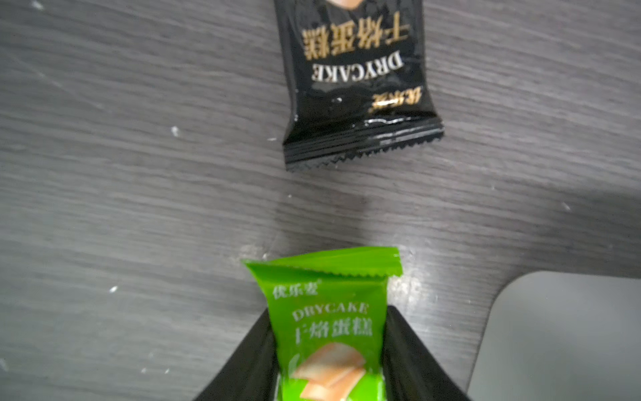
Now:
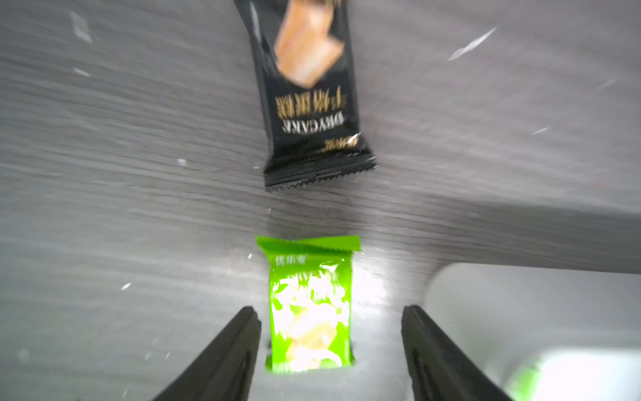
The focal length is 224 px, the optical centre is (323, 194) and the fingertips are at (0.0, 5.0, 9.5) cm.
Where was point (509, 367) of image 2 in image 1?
out of view
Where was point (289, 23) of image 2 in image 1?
out of view
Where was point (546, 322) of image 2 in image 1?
out of view
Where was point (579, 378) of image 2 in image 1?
out of view
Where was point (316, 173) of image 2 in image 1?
[357, 145]
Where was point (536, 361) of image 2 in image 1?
out of view
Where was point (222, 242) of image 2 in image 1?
[229, 238]
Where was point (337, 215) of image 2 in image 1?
[379, 205]
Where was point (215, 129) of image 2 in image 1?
[218, 85]
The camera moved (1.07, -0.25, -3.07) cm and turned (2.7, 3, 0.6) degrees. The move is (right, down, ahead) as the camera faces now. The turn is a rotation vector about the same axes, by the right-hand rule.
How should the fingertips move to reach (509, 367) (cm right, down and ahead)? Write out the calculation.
Match in image 1: out of view, so can't triangulate
Depth ≈ 8.7 cm
Right of the camera ≈ 7.2 cm
Down from the camera ≈ 6.3 cm
From the fingertips = (right, down, depth) - fingertips = (7.2, 6.3, 8.7) - (0.0, 5.0, 9.5) = (7.2, 1.3, -0.8) cm
Between the fingers? no
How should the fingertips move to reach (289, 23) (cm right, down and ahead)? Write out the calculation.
Match in image 1: out of view, so can't triangulate
Depth ≈ 9.7 cm
Right of the camera ≈ -1.5 cm
Down from the camera ≈ -6.9 cm
From the fingertips = (right, down, depth) - fingertips = (-1.5, -6.9, 9.7) - (0.0, 5.0, 9.5) = (-1.5, -11.9, 0.2) cm
Between the fingers? no
